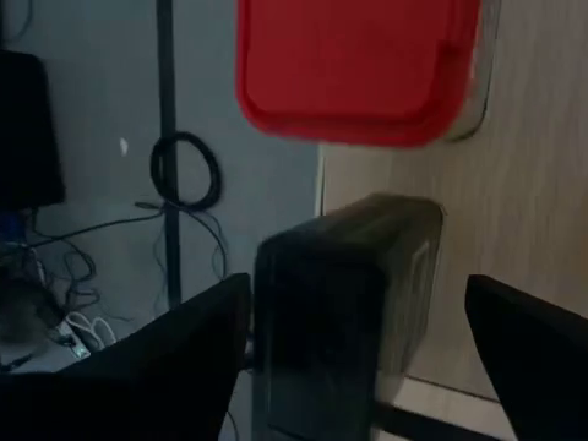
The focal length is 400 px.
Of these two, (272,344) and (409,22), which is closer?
(409,22)

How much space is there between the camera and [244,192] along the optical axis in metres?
1.310

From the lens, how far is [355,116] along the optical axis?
0.219ft

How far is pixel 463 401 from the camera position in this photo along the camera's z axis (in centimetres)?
14.9

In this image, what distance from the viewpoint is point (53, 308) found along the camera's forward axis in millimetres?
1944

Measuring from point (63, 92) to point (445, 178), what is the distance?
6.146 feet

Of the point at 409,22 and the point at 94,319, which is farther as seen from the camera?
the point at 94,319

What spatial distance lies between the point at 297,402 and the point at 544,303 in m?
0.058

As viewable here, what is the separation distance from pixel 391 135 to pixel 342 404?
5.6 cm

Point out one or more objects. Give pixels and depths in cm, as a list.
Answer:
- dark tin (344,311): 8.0 cm
- red tin (355,61): 6.5 cm

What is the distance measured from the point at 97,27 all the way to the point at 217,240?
90.2 centimetres

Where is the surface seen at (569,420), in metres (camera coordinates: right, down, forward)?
(0.049, 0.036, 0.066)

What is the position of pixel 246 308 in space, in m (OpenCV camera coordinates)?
(-0.011, 0.021, 0.098)

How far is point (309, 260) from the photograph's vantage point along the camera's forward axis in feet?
0.267

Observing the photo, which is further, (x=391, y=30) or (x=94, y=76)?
(x=94, y=76)

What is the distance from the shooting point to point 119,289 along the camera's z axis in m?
1.718

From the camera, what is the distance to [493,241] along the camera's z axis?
0.134m

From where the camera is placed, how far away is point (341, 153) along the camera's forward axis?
6.10 inches
